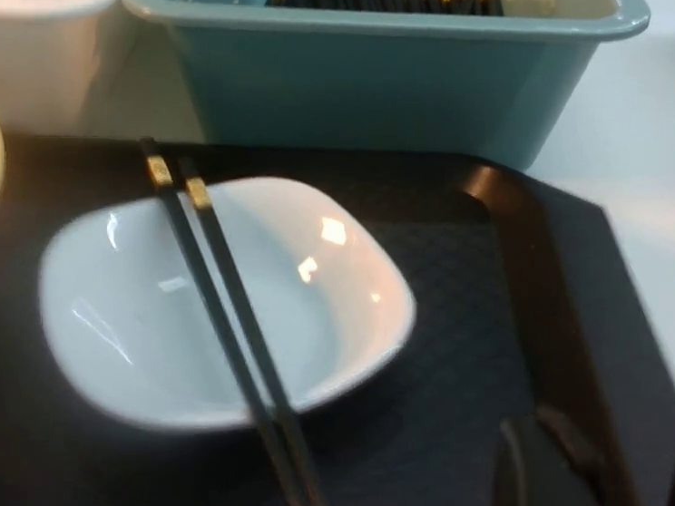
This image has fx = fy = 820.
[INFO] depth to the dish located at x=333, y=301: 31 cm
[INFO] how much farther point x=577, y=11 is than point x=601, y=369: 14 cm
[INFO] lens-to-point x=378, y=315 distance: 29 cm
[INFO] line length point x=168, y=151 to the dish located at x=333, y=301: 14 cm
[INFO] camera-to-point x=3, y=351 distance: 31 cm
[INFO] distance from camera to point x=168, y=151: 40 cm
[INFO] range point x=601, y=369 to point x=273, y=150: 20 cm
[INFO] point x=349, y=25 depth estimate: 34 cm
